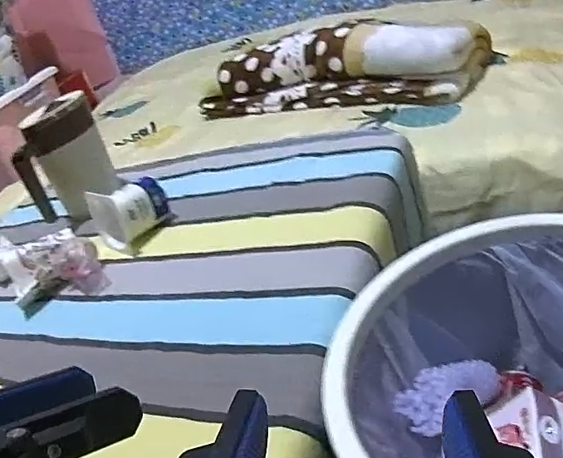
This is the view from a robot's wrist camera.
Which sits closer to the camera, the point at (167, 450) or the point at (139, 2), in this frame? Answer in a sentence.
Looking at the point at (167, 450) and the point at (139, 2), what sits nearer the lens is the point at (167, 450).
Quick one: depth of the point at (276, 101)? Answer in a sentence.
The depth of the point at (276, 101) is 91.3cm.
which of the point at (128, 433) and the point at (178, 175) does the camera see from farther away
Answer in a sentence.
Between the point at (128, 433) and the point at (178, 175), the more distant from the lens is the point at (178, 175).
